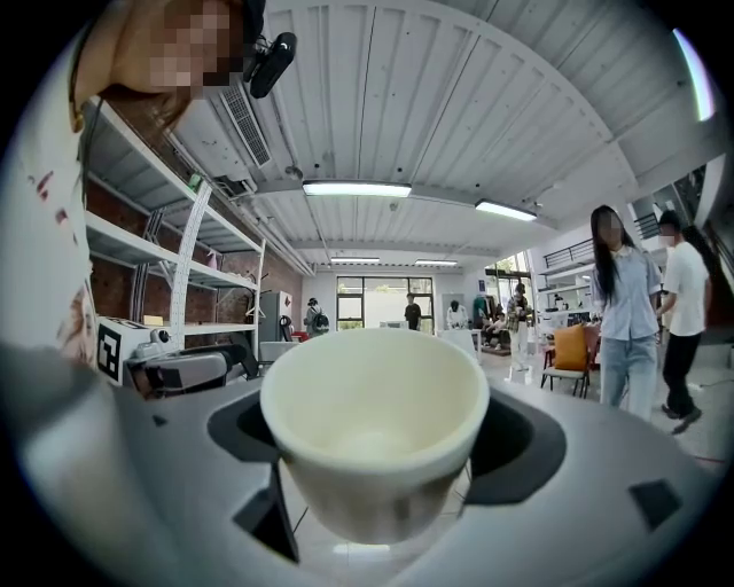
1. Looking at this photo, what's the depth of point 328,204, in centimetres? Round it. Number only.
263
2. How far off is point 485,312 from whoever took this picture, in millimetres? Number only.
5525
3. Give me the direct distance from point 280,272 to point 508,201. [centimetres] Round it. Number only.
491
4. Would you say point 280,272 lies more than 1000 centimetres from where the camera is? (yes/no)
no
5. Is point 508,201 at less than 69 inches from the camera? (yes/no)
no
